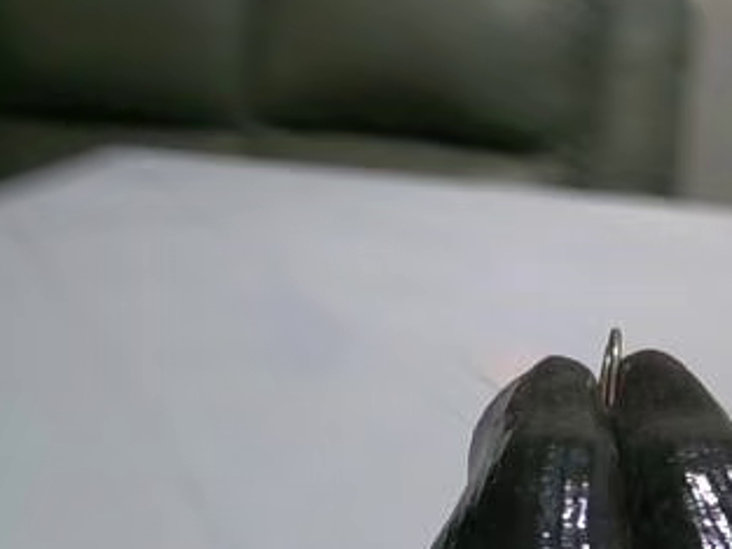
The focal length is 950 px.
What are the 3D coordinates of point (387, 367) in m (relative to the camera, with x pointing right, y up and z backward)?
(0.010, -0.041, -0.417)

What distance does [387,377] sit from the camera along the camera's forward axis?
0.41 meters

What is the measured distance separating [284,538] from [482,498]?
0.772ft

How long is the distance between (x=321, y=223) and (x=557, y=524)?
760 mm

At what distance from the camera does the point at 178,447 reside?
0.35 m

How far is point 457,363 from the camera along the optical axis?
0.42m

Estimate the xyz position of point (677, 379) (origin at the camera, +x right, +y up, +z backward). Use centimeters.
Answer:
(2.8, -0.9, -8.3)

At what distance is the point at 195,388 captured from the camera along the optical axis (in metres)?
0.39

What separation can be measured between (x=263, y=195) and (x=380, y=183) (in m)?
0.10

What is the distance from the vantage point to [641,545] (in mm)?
65

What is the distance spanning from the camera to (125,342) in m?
0.44

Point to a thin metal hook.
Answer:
[609, 351]

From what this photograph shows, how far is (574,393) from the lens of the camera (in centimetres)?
8.4

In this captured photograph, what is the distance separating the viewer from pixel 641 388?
0.270ft

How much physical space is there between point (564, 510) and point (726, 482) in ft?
0.04
